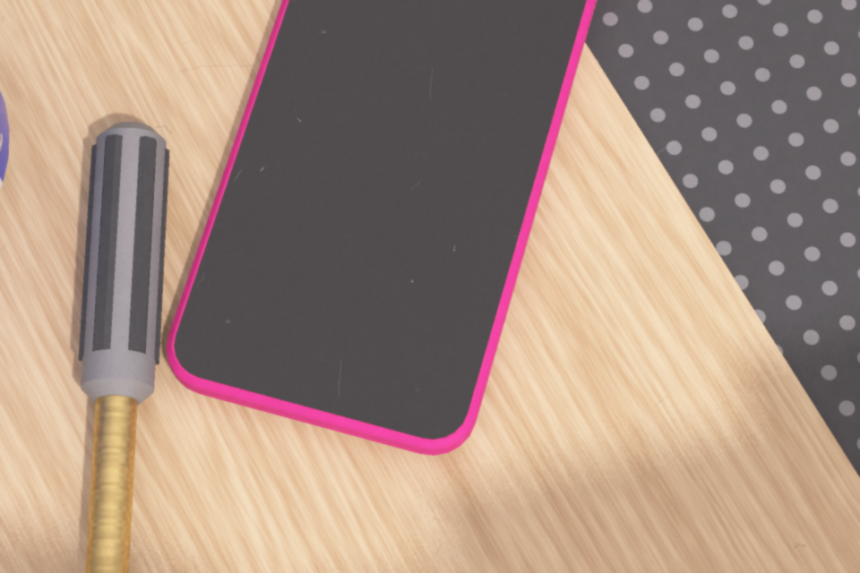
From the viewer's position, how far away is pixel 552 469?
1.732 feet

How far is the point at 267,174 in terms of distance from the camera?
1.788 ft

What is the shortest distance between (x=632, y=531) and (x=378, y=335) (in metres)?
0.07

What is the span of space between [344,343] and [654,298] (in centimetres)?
7.6

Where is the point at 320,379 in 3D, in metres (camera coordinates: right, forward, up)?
(-0.026, 0.527, -0.022)

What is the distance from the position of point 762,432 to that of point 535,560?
2.45 inches

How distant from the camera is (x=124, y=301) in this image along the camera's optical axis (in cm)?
52.4

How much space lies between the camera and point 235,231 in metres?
0.54

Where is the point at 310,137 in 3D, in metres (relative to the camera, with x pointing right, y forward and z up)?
(-0.029, 0.548, 0.036)

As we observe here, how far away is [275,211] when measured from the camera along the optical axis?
542 mm

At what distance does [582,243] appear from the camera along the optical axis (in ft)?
1.80

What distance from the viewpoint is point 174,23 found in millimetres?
568

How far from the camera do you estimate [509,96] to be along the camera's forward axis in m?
0.55

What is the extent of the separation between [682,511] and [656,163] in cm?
8.8
